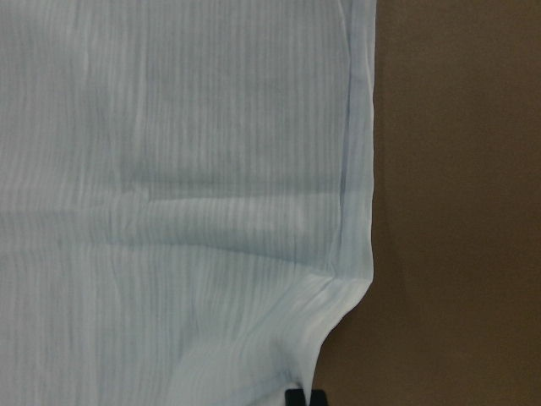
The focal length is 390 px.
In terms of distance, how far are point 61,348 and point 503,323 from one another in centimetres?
24.5

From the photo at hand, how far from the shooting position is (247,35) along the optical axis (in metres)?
0.225

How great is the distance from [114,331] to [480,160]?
0.225 meters

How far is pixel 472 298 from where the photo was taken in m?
0.208

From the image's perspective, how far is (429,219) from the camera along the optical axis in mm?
212

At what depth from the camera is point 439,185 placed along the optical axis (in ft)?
0.697

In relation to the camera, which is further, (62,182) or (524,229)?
(62,182)

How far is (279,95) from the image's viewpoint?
222mm

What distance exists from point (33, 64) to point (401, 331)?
10.37 inches

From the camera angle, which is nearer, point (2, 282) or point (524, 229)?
point (524, 229)

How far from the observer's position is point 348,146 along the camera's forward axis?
217mm

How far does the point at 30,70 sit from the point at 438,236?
0.255 meters

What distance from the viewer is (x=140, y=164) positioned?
226 millimetres

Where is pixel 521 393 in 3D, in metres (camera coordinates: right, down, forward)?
(0.131, 0.100, 0.203)

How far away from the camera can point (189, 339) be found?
219 mm

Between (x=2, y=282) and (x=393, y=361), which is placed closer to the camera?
(x=393, y=361)

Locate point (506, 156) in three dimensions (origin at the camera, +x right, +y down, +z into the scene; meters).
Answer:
(0.127, -0.024, 0.210)

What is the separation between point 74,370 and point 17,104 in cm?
16.1

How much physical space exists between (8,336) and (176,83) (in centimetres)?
17.8

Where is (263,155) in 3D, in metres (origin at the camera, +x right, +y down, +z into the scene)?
(-0.005, -0.026, 0.221)

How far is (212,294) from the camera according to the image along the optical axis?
0.718 feet
